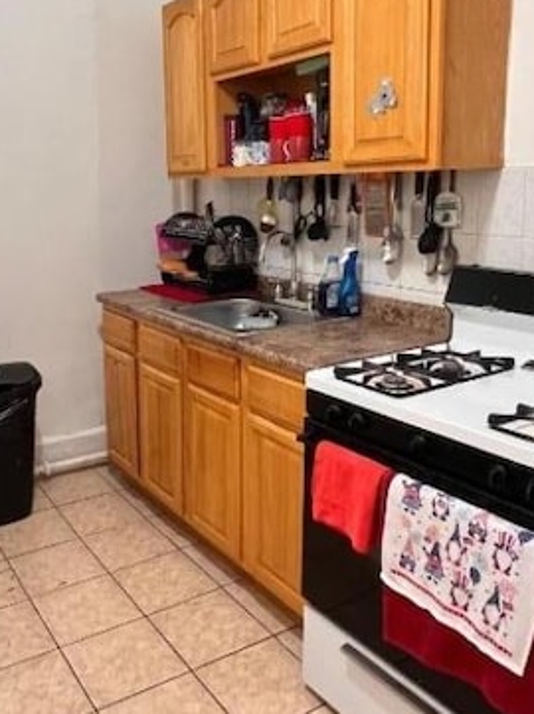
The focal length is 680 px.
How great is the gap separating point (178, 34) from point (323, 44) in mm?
934

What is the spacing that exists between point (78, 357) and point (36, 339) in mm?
224

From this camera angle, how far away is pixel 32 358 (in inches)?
120

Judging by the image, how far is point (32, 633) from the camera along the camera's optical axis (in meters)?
2.13

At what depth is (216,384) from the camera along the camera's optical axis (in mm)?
2294

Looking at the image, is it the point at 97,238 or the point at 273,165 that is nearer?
the point at 273,165

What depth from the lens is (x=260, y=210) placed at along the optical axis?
117 inches

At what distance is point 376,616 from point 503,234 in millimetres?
1127

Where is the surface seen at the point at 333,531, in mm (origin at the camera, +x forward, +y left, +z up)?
(1754, -146, -411)

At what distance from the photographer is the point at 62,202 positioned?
2963 millimetres

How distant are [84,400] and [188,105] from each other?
1.46m

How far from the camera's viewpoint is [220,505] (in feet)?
7.80

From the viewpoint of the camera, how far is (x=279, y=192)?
283 centimetres

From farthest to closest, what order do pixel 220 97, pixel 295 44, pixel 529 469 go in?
pixel 220 97, pixel 295 44, pixel 529 469

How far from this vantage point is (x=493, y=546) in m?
1.35

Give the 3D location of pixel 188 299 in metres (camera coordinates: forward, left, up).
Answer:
(2.84, 0.34, 0.25)

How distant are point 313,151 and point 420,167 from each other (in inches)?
22.6

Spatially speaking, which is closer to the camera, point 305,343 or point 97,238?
point 305,343

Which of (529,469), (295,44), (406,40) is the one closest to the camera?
(529,469)

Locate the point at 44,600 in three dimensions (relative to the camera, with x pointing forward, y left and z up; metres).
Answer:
(2.30, 0.76, -0.80)

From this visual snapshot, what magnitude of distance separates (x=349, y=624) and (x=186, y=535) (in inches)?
43.6

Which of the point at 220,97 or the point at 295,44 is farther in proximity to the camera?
the point at 220,97

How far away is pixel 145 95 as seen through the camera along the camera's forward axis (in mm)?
3071
